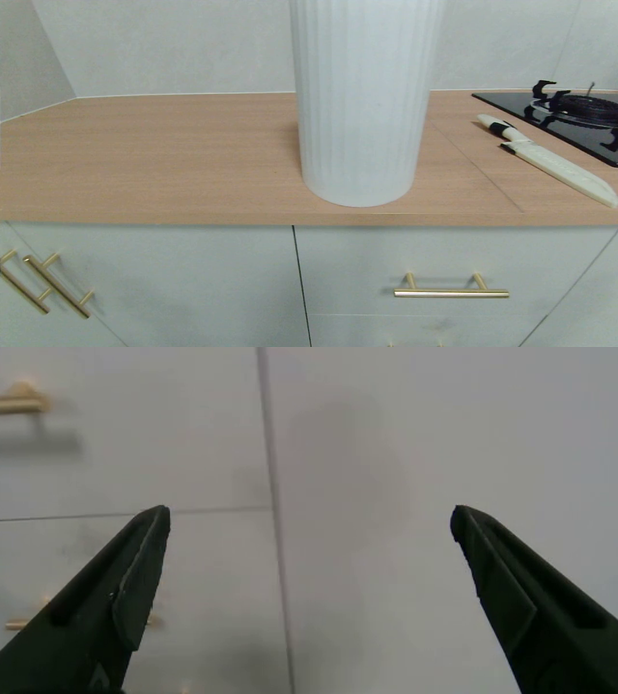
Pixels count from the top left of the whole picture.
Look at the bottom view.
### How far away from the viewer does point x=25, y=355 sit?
0.203 meters

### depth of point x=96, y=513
0.287 meters

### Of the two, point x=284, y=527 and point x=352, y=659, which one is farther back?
point x=352, y=659

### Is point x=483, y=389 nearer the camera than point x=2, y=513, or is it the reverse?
point x=483, y=389

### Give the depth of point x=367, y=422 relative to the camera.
0.248 meters

